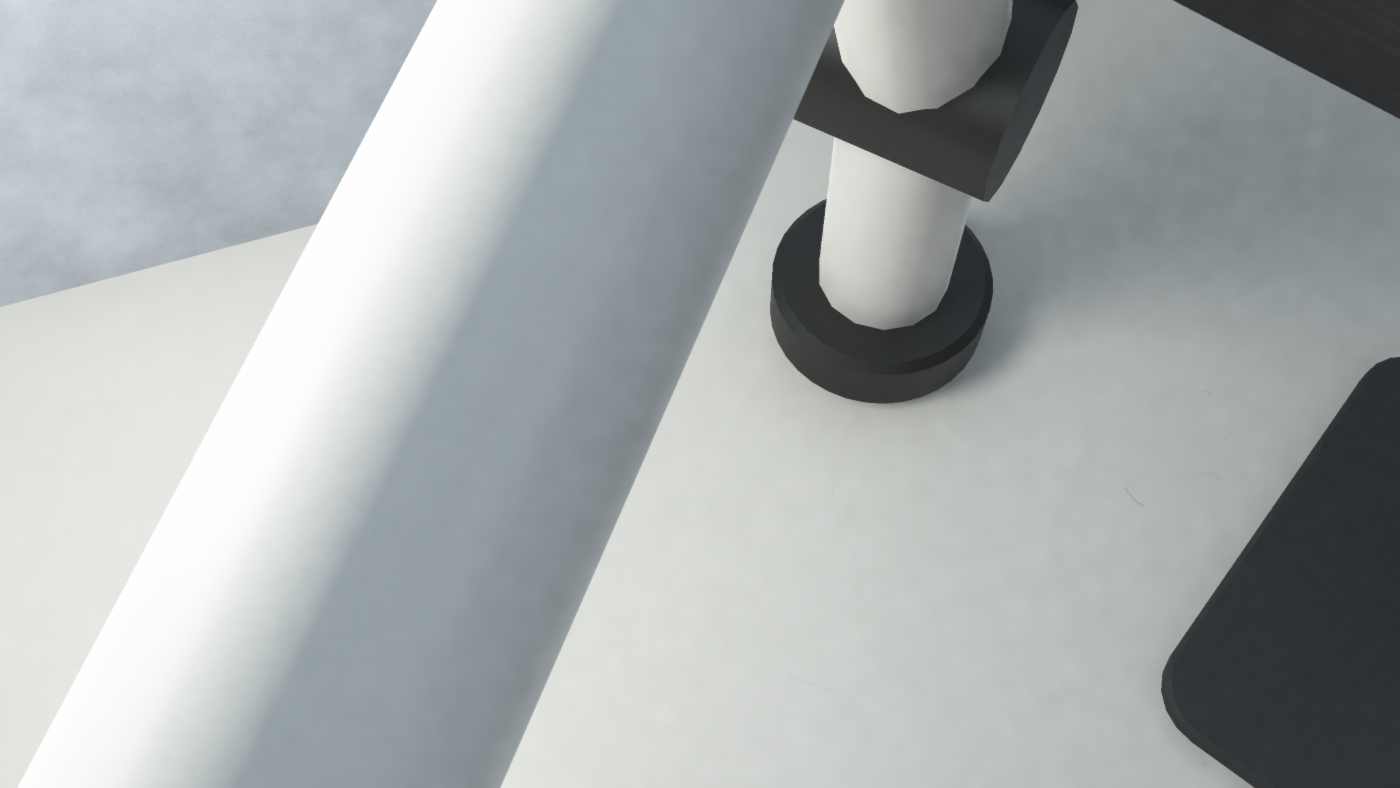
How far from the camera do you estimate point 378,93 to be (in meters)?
0.631

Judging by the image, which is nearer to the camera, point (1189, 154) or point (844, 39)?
point (844, 39)

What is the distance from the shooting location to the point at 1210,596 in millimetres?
602

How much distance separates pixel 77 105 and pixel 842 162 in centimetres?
31.6

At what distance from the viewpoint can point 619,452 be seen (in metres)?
0.198

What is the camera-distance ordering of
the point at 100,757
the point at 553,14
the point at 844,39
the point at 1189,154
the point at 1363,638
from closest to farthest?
the point at 100,757 → the point at 553,14 → the point at 844,39 → the point at 1363,638 → the point at 1189,154

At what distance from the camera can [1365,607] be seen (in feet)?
1.931

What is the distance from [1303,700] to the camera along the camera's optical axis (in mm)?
570

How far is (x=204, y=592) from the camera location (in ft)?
0.575

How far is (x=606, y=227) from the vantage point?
0.629ft

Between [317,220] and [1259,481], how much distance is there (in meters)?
0.459

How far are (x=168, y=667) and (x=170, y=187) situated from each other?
20.33 inches

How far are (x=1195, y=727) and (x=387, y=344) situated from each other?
0.473 metres

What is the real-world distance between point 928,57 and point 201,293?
15.65 inches

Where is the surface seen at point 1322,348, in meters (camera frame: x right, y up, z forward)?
(0.291, 0.021, 0.658)

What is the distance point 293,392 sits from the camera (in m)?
0.184

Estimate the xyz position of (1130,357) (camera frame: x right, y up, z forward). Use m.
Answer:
(0.201, 0.017, 0.657)

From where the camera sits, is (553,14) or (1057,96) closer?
(553,14)

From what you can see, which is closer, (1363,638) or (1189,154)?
(1363,638)

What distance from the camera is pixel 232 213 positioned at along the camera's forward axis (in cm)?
66.9

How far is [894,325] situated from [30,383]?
1.310 feet

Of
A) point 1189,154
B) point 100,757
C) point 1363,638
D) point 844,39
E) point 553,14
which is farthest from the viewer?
point 1189,154

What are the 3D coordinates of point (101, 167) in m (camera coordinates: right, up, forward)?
(-0.262, 0.099, 0.617)
